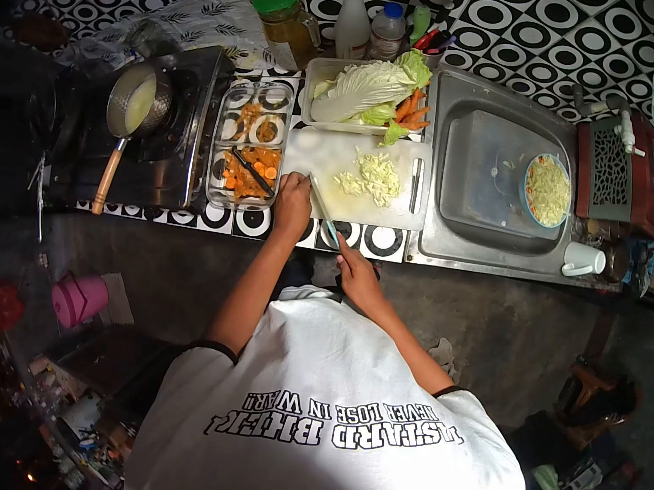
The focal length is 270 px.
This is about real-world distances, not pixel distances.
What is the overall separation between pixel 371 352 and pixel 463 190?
413mm

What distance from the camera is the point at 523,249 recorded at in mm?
623

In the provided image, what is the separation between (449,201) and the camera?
1.967ft

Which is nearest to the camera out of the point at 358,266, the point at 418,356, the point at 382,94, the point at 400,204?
the point at 382,94

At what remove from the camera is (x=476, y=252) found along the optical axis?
57.1 cm

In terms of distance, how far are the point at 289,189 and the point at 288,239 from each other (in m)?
0.10

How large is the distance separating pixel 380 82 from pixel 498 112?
1.321ft

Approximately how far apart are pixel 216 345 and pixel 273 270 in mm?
170

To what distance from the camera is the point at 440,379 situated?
394 mm

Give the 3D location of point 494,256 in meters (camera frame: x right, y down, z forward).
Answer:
(0.416, 0.028, 0.564)

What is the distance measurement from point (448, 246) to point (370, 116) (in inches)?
13.45

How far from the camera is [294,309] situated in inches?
17.44

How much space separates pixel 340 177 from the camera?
0.55 m

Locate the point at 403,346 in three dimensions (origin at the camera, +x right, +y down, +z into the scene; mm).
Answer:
(136, 183, 439)

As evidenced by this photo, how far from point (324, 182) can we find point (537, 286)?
5.557ft

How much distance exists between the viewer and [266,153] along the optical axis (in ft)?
1.85

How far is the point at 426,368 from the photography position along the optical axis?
0.41m

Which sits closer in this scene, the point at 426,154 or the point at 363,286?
the point at 363,286

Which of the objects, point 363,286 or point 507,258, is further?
point 507,258

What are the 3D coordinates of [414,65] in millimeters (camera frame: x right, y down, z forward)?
(156, -330, 384)

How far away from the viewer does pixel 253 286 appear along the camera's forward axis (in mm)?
435

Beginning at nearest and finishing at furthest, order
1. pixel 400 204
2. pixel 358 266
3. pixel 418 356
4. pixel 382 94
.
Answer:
pixel 382 94 → pixel 418 356 → pixel 358 266 → pixel 400 204
